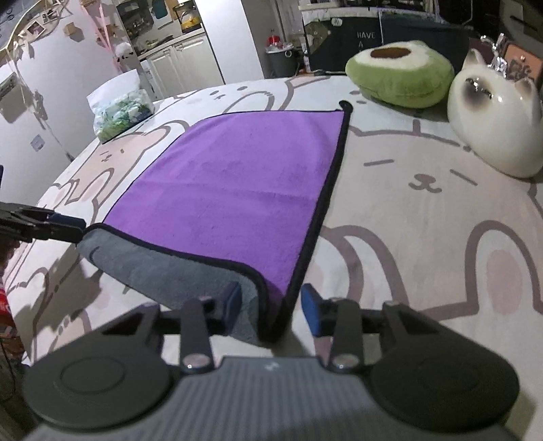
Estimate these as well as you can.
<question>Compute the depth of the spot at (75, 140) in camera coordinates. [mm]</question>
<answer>796 mm.</answer>
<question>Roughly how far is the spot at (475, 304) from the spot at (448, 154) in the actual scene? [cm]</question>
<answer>18.5 cm.</answer>
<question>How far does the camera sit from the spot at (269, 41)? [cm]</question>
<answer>177.1 cm.</answer>
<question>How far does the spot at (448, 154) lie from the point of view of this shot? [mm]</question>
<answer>236 mm.</answer>
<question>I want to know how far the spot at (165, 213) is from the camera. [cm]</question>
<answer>27.6 cm.</answer>
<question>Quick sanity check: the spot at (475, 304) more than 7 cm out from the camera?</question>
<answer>Yep.</answer>
